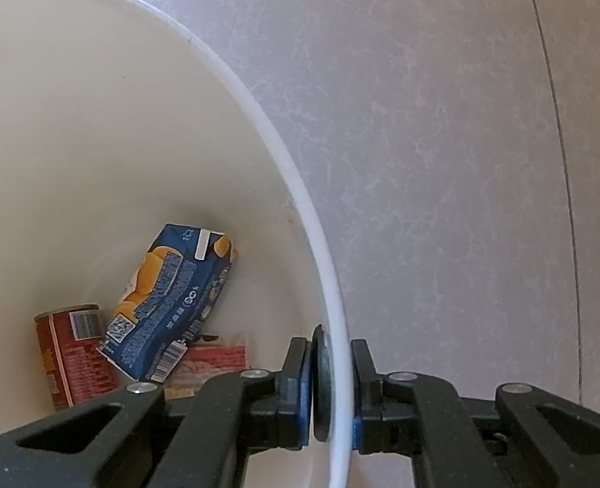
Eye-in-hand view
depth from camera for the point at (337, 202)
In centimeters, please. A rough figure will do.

Roughly 39 centimetres.

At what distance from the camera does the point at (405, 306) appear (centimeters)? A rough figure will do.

Roughly 38 centimetres.

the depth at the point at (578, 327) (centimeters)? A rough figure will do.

Roughly 37 centimetres.

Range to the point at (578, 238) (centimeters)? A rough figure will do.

Roughly 38 centimetres.

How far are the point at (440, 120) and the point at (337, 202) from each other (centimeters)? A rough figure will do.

Roughly 11 centimetres.

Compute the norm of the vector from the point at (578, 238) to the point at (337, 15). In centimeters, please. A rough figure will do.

Roughly 28 centimetres.

